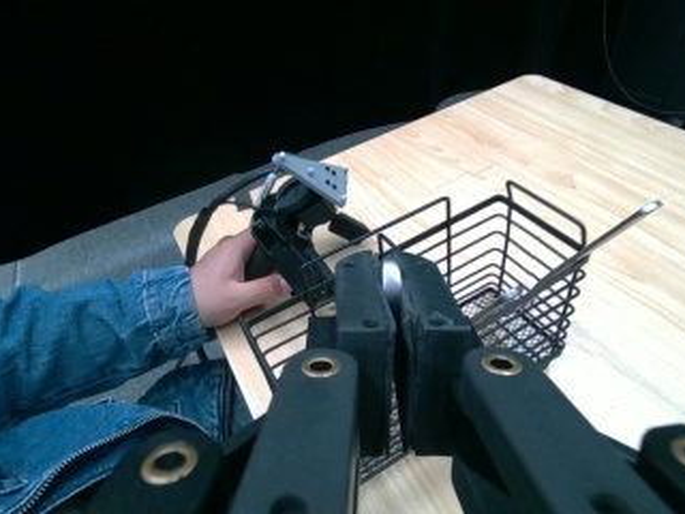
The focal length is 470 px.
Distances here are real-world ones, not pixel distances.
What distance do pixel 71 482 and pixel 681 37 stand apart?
188.3cm

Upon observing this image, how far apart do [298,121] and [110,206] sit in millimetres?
744

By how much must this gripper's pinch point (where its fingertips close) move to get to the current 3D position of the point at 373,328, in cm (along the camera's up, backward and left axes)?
(-0.3, 3.4, 0.4)

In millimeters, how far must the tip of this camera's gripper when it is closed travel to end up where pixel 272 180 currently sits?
305

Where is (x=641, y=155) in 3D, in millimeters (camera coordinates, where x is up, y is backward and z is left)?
(119, -541, -350)

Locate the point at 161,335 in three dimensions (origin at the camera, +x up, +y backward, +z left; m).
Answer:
(-0.069, -0.409, 0.160)

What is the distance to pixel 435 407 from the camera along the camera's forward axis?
0.080m

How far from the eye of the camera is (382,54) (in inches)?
61.35

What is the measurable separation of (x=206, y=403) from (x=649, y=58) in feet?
5.885

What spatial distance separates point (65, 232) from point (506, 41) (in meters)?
1.710

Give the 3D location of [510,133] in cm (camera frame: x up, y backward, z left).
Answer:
(16.3, -61.4, -22.3)

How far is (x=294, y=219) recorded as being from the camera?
0.393 metres

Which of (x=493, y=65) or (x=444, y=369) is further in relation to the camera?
(x=493, y=65)

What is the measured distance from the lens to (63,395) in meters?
0.407

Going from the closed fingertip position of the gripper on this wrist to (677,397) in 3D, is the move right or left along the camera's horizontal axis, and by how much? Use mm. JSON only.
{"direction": "right", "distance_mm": 234}

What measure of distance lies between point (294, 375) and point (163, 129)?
1.651 metres

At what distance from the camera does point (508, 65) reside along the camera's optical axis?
5.674 ft

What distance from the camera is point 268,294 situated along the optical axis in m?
0.412

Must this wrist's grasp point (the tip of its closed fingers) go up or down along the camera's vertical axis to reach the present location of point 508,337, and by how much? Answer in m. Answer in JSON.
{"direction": "down", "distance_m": 0.056}

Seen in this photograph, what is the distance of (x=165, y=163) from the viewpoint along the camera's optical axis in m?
1.635

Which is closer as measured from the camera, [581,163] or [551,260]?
[551,260]

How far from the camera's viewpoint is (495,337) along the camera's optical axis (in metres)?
0.384

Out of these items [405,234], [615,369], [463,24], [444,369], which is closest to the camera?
[444,369]

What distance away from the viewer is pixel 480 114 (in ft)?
2.170

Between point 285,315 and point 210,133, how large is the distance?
4.323ft

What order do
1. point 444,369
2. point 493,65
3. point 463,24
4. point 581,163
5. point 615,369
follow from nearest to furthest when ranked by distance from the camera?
1. point 444,369
2. point 615,369
3. point 581,163
4. point 463,24
5. point 493,65

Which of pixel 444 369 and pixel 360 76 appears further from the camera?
pixel 360 76
